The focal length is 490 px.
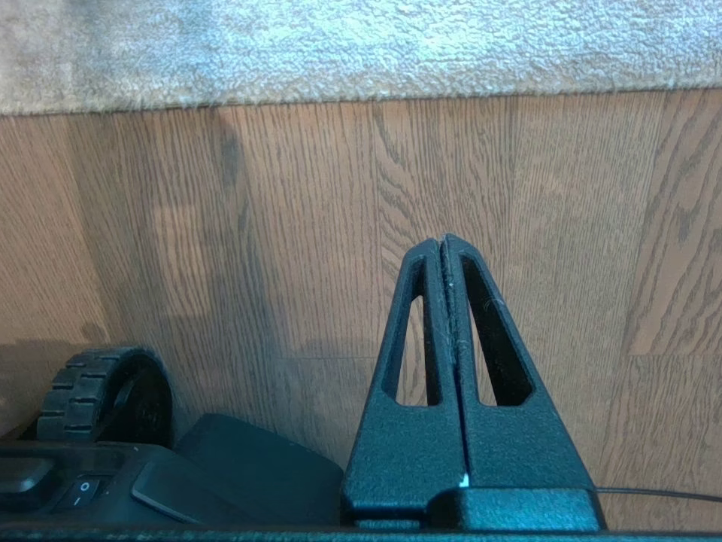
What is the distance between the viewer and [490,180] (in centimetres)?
43.8

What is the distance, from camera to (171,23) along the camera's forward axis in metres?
0.417

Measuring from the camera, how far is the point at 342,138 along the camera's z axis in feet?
1.456

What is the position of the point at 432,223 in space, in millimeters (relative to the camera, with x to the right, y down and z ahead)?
(70, -45, 463)

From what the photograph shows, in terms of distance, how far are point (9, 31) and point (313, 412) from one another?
463mm

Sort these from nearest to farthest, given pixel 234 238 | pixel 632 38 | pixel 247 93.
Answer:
pixel 632 38
pixel 247 93
pixel 234 238

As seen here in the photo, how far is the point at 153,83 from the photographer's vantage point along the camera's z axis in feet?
1.436

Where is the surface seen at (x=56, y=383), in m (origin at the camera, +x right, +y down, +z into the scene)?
(-0.280, 0.104, 0.470)

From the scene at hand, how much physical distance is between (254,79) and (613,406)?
499 millimetres

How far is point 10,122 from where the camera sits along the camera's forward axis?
1.570 feet

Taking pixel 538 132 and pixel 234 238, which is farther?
pixel 234 238

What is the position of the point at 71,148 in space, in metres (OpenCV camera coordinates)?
(-0.273, -0.116, 0.482)

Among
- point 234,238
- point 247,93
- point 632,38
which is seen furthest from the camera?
point 234,238

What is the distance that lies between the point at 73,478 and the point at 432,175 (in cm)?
37.7

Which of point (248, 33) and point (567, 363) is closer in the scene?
point (248, 33)

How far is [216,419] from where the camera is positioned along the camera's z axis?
1.843ft

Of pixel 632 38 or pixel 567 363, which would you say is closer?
pixel 632 38

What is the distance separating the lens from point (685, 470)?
54.5 centimetres

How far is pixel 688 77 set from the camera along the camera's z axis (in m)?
0.375

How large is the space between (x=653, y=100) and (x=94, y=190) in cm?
52.5

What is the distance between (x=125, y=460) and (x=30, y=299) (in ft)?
0.915

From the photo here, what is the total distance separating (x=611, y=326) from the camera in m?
0.479

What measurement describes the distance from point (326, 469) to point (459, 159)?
15.08 inches
